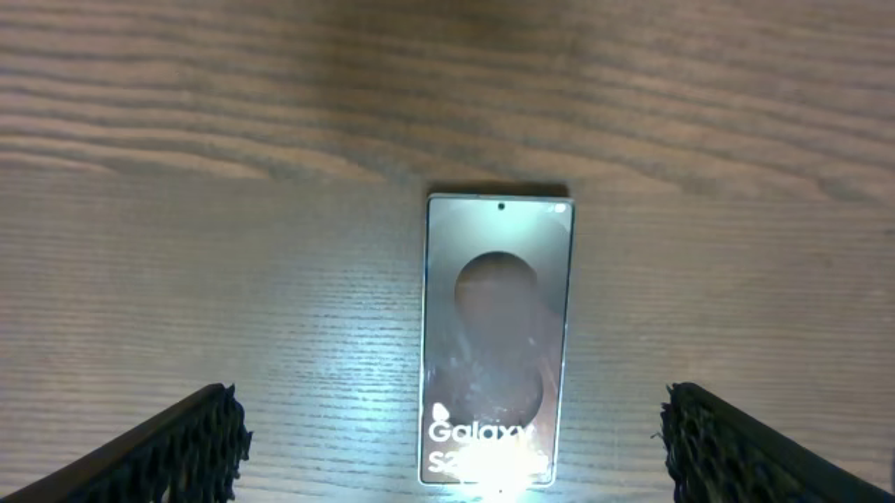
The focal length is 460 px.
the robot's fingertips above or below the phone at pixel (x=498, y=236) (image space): below
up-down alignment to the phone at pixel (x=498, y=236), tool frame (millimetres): down 23
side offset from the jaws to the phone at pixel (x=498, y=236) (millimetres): right 25
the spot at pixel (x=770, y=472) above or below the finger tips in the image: below
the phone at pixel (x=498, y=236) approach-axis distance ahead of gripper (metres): 0.14
